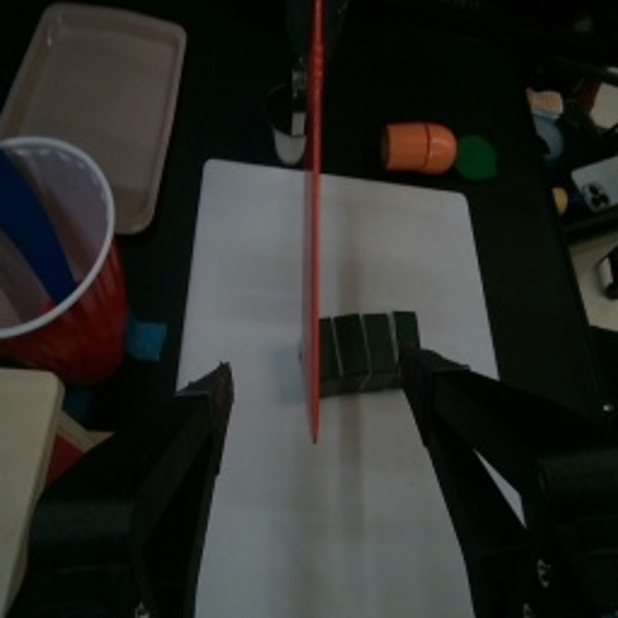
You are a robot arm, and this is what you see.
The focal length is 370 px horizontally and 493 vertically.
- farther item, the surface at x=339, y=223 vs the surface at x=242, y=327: the surface at x=339, y=223
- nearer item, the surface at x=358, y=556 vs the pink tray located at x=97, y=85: the surface at x=358, y=556
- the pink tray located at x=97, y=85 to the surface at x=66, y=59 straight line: 0.05 metres
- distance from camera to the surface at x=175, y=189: 0.39 metres
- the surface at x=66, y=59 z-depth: 0.44 metres
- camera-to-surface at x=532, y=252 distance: 0.42 metres
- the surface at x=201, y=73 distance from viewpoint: 0.46 metres
